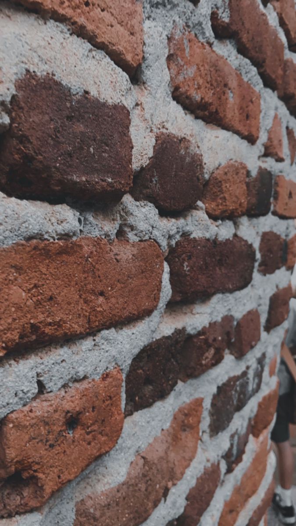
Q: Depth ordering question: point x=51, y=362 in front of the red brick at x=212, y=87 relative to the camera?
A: yes
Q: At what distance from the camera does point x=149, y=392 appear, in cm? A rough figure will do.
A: 56
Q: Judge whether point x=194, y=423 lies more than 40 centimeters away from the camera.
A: yes
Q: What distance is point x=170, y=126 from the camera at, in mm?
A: 534
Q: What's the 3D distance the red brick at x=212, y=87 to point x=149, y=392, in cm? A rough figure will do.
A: 31
